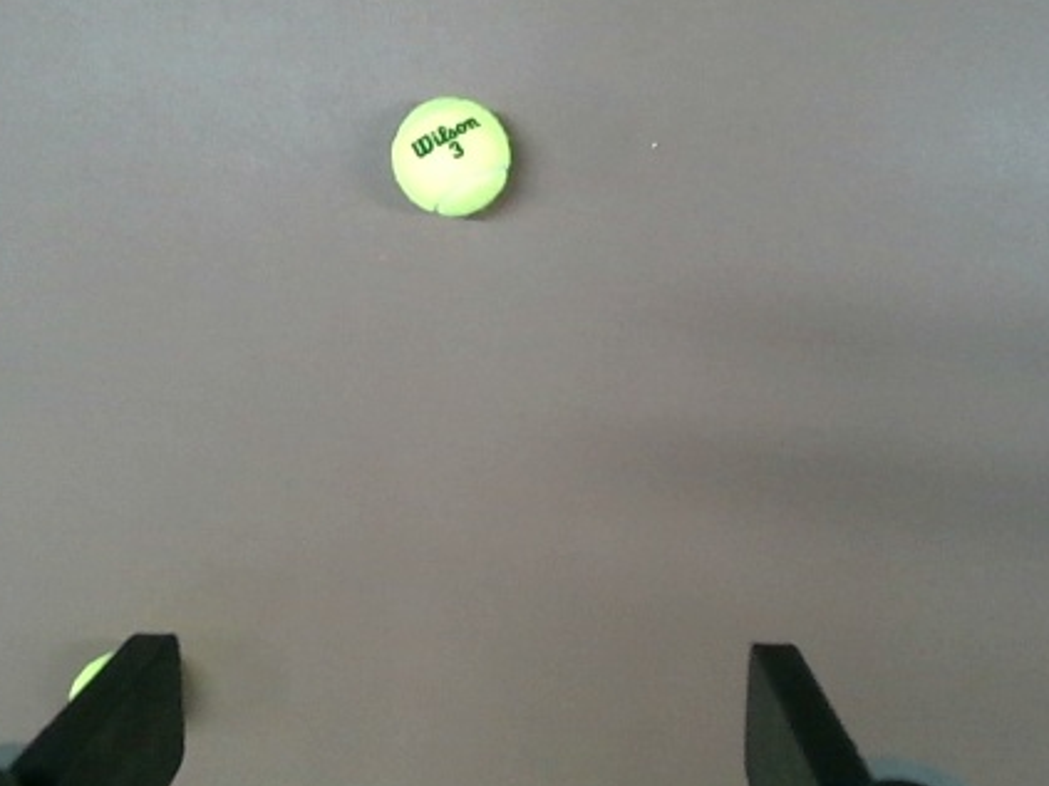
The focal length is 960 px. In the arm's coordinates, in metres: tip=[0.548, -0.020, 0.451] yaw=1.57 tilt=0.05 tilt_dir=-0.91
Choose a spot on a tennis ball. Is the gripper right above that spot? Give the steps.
Tennis ball: pixel (450, 150)
Where the gripper would land: (540, 343)
Gap right in the image ≈ -0.047 m
Gap up in the image ≈ 0.119 m
Image right, in the arm's axes = (cos(yaw), sin(yaw)) = (cos(1.57), sin(1.57)) = (0.001, 1.000)
Image up, in the arm's axes = (-sin(yaw), cos(yaw)) = (-1.000, 0.001)
Move = gap right × image right + gap up × image up = -0.047 × (0.001, 1.000) + 0.119 × (-1.000, 0.001) = (-0.119, -0.047) m
New position = tip + move = (0.548, -0.020) + (-0.119, -0.047) = (0.429, -0.067) m
Distance to move = √((-0.119)² + (-0.047)²) = 0.128 m
Lined up (within 0.02 m)? 0.128 ≥ 0.02, so no
